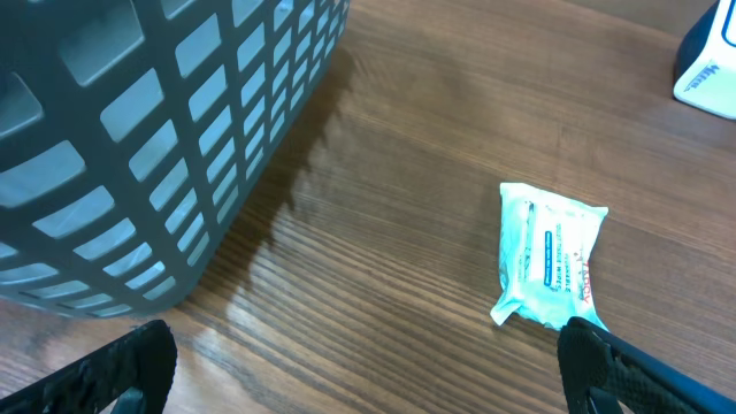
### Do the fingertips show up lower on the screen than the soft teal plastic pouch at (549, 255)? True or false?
True.

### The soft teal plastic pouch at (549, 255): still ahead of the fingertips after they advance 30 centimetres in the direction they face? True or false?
false

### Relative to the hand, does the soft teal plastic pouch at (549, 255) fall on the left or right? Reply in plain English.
In this image, the soft teal plastic pouch at (549, 255) sits on the gripper's right.

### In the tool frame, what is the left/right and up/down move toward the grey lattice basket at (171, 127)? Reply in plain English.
The alignment correction needed for the grey lattice basket at (171, 127) in the gripper's own frame is 75 millimetres left and 37 millimetres up.

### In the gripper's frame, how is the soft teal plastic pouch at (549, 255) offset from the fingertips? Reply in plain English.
Using the gripper's own axes, the move from the fingertips to the soft teal plastic pouch at (549, 255) is 125 millimetres right, 71 millimetres down and 146 millimetres forward.

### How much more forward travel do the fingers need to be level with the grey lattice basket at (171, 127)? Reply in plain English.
The gripper's remaining advance to be level with the grey lattice basket at (171, 127) is 71 millimetres.

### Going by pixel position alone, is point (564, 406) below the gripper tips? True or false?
True.

